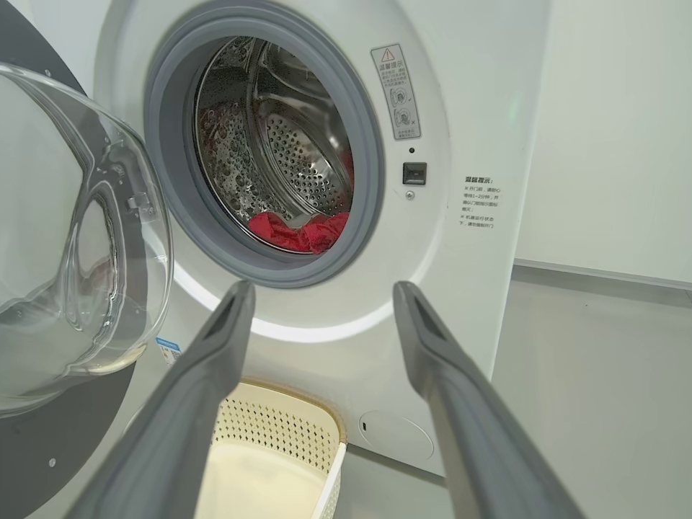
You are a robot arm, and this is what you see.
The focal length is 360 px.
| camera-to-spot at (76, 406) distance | 12.1in |
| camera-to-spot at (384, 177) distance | 14.1in |
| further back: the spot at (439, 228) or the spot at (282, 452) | The spot at (282, 452) |
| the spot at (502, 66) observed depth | 10.8in |
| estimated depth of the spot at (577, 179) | 32.4in |
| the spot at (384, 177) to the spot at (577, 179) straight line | 25.9in |
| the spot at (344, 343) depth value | 17.9in |
